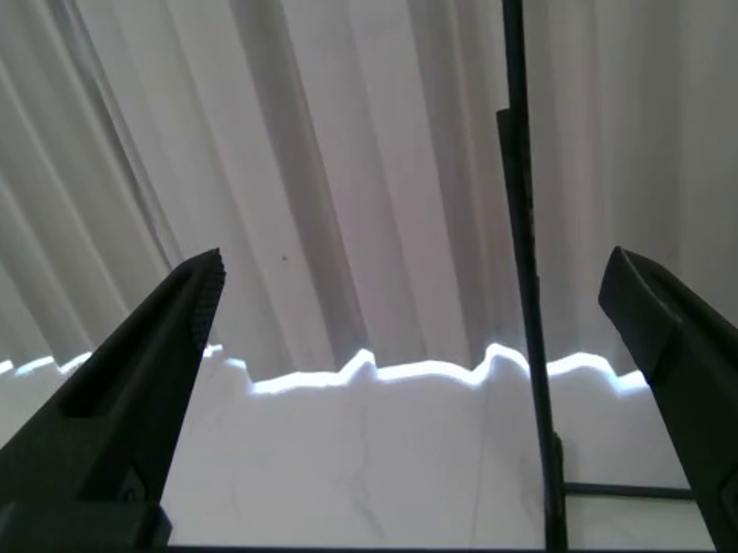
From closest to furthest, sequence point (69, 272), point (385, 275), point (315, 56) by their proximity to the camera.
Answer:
point (315, 56) → point (385, 275) → point (69, 272)

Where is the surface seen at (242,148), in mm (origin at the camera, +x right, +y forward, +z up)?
(-290, 1160, 295)

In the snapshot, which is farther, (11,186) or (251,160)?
(11,186)

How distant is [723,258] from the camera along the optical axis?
103.7 centimetres

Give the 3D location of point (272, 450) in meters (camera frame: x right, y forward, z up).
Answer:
(-0.227, 1.195, -0.418)

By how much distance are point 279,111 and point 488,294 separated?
65.7 cm

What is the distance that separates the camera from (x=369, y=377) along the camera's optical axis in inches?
52.98

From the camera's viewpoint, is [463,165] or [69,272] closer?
[463,165]

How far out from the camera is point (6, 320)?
1765 millimetres

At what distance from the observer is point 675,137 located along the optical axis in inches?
37.58

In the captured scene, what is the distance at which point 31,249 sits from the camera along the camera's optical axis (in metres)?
1.559

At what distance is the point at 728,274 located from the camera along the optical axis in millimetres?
1047

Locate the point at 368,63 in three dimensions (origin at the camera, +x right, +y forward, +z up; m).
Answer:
(0.000, 1.019, 0.432)

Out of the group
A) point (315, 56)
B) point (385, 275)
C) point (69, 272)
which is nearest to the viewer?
point (315, 56)

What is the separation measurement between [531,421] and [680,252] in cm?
48.4

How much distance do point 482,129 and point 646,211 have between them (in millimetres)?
381

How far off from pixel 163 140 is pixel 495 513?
43.53 inches

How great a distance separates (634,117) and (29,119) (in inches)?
58.42

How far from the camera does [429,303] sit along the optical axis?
1249 millimetres

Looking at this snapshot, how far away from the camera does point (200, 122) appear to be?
3.818ft

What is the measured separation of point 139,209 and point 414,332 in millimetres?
848

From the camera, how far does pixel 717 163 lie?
956mm
